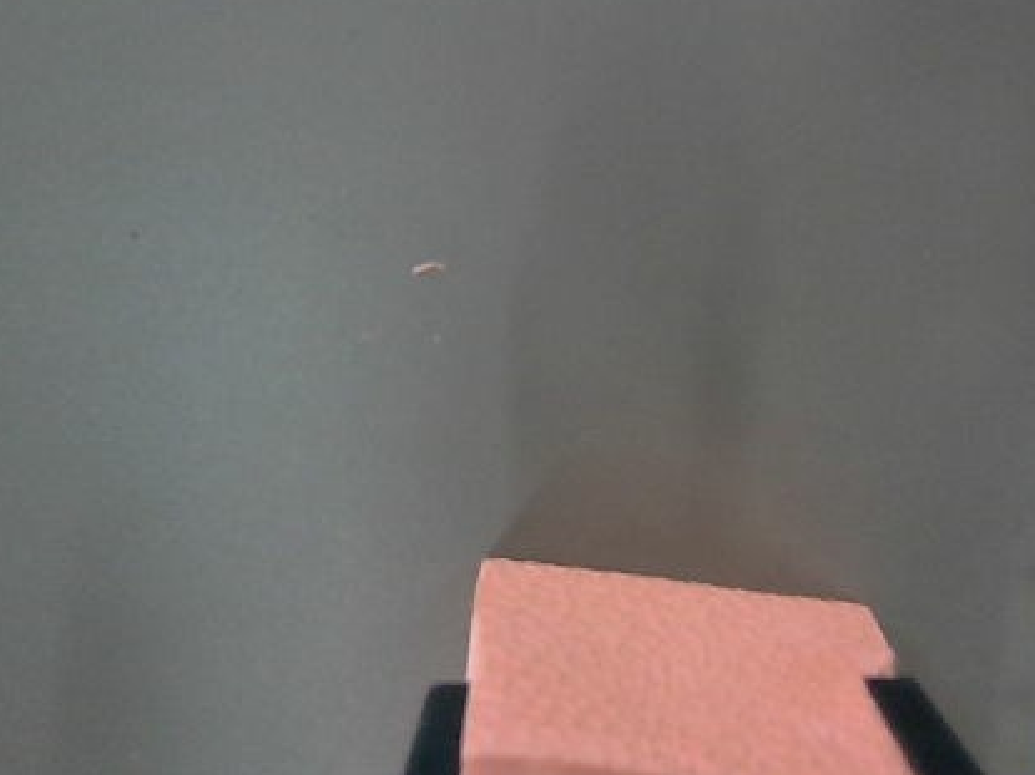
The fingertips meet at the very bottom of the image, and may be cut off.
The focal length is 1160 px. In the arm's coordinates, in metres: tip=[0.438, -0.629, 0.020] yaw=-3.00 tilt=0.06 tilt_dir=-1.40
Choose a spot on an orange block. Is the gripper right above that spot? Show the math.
Orange block: pixel (677, 753)
Spot straight below the gripper: (672, 744)
Gap right in the picture ≈ -0.001 m
Gap up in the picture ≈ 0.013 m
Picture right, in the arm's axes = (cos(yaw), sin(yaw)) = (cos(-3.00), sin(-3.00)) = (-0.990, -0.141)
Picture up, in the arm's axes = (-sin(yaw), cos(yaw)) = (0.141, -0.990)
Move = gap right · picture right + gap up · picture up = -0.001 · (-0.990, -0.141) + 0.013 · (0.141, -0.990) = (0.003, -0.013) m
Target = tip + move = (0.438, -0.629) + (0.003, -0.013) = (0.441, -0.642) m
Distance to move = √(0.003² + (-0.013)²) = 0.013 m
Lined up (within 0.02 m)? 0.013 < 0.02, so yes
